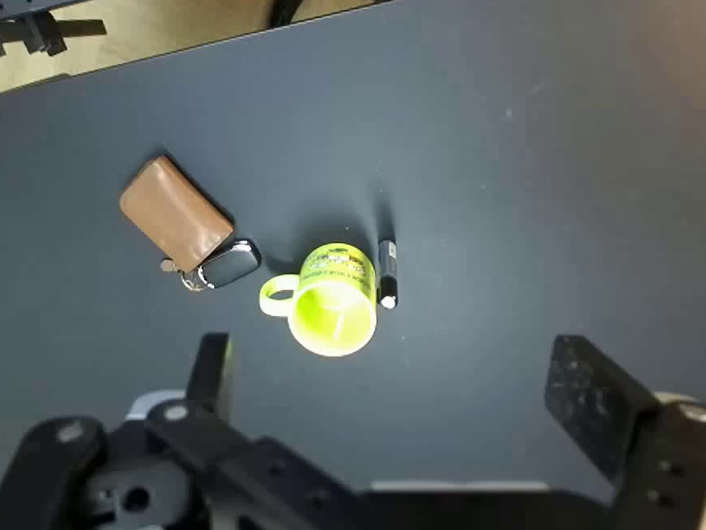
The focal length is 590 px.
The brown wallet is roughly 7.6 cm across.
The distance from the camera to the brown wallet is 63.2 cm.
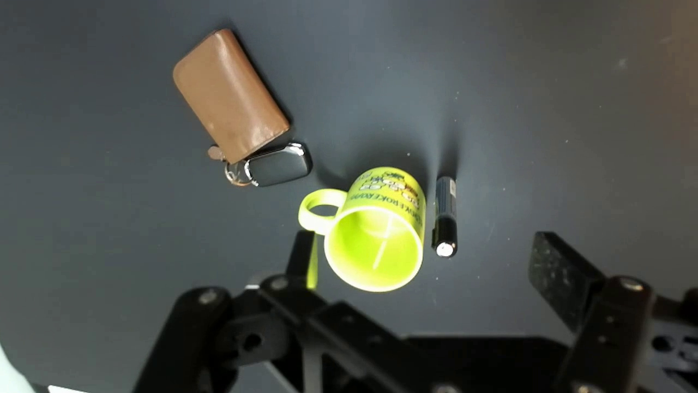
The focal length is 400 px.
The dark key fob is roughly 3.7 cm across.
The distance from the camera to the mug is 44.1 cm.
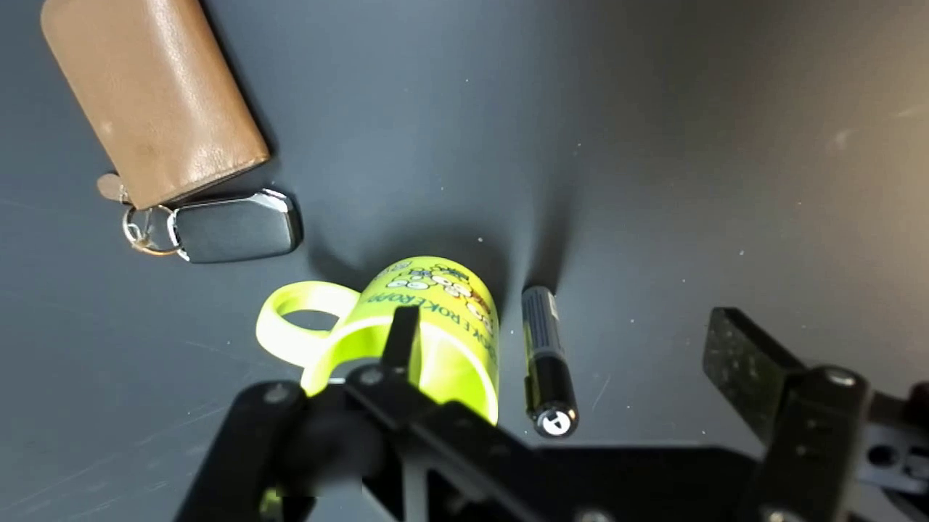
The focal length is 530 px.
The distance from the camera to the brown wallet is 26.2 cm.
